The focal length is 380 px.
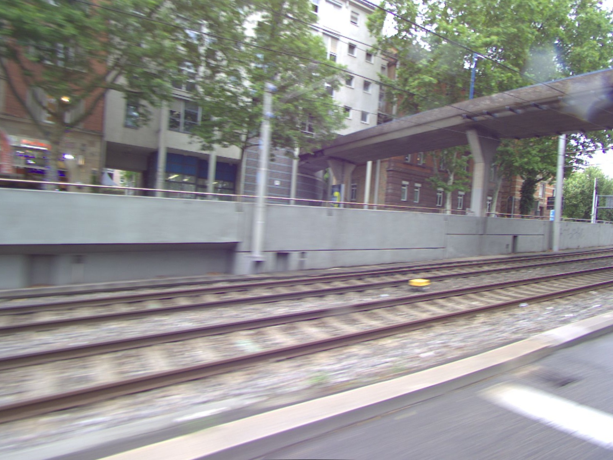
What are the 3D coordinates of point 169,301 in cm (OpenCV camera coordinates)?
(-317, 160, 879)

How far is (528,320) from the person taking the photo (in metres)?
6.33

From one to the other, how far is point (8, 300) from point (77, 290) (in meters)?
1.32

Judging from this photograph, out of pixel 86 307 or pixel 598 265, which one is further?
pixel 598 265

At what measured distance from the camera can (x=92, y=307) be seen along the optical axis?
805 cm

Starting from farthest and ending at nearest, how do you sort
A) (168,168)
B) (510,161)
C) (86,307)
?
(510,161)
(168,168)
(86,307)

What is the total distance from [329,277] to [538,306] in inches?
214

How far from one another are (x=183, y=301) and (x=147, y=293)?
1.43 metres

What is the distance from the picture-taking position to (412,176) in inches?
1526

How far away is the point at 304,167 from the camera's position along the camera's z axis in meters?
34.2

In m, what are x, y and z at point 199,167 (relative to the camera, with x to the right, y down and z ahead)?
(-8.75, -4.93, 31.07)

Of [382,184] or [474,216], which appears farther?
[382,184]

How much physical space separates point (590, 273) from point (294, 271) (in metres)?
10.8

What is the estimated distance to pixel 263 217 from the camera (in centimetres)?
1212

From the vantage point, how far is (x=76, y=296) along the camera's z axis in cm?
894

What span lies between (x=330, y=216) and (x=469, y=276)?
198 inches

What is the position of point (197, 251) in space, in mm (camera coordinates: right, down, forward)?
(-3429, 643, 11887)

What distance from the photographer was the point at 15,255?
9227mm

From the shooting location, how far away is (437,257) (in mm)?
16358

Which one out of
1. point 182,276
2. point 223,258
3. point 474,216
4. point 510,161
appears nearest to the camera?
point 182,276

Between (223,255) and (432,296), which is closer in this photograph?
(432,296)

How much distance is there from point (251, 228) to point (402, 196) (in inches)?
1153

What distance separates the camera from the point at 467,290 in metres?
9.99
